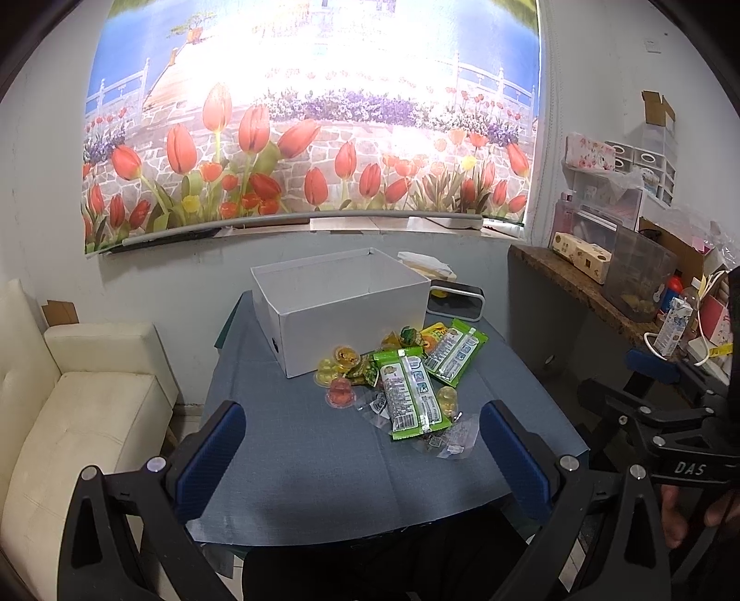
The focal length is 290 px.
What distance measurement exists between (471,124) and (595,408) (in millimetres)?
839

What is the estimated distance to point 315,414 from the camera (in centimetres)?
38.4

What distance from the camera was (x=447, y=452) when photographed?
331 mm

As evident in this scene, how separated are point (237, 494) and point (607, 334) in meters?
1.527

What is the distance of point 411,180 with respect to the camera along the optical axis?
2.354ft

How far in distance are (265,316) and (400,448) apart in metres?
0.307

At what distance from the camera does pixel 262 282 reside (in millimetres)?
547

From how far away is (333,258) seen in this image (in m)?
0.613

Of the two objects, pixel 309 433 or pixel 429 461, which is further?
pixel 309 433

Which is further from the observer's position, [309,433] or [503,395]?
[503,395]

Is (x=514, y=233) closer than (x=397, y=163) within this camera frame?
No

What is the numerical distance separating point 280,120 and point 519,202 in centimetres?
80.9

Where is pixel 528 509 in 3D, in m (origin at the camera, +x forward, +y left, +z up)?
(0.063, -0.051, -0.059)

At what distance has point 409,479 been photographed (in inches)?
11.93

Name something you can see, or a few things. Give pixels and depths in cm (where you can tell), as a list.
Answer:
- cluttered counter (624, 296)
- blue-grey table (300, 462): 31.6 cm
- cream sofa (69, 416)
- open white box (342, 300): 42.6 cm

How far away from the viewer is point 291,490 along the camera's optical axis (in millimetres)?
281

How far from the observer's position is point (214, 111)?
472mm

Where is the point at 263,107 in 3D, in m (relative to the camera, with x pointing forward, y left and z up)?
(0.509, 0.242, 0.509)
